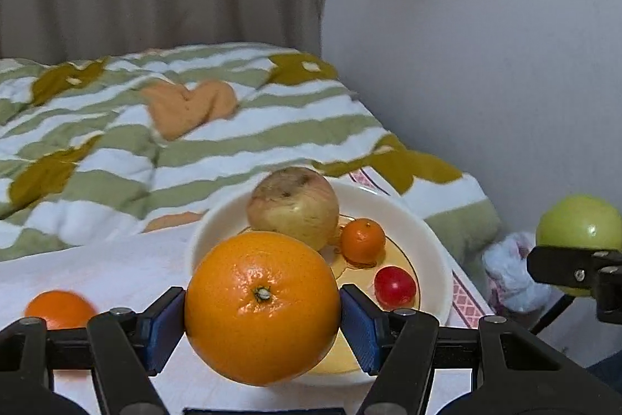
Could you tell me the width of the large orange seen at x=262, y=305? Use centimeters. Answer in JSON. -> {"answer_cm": 5.2}
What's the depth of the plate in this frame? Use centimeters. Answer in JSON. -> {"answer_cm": 32.9}
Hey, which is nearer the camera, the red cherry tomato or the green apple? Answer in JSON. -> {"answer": "green apple"}
